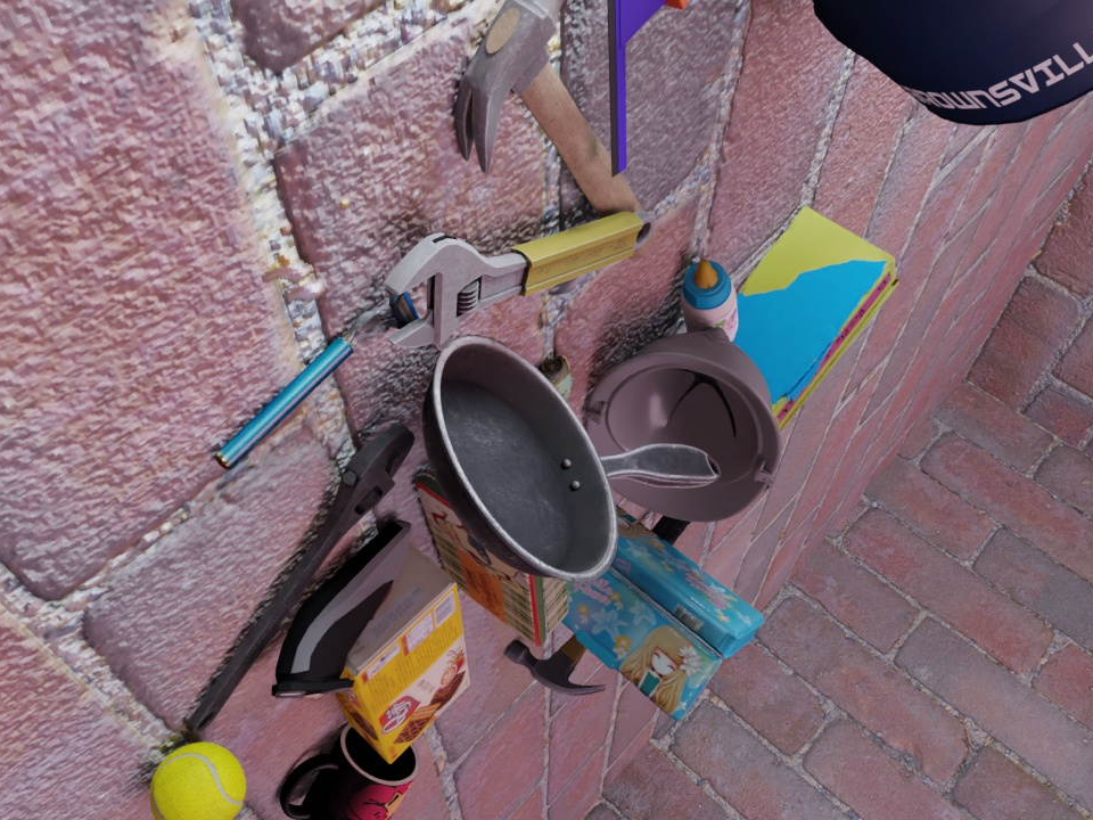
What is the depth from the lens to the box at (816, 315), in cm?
112.0
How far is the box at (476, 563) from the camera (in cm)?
85.9
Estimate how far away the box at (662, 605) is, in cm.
109.8
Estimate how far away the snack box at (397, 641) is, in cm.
90.2
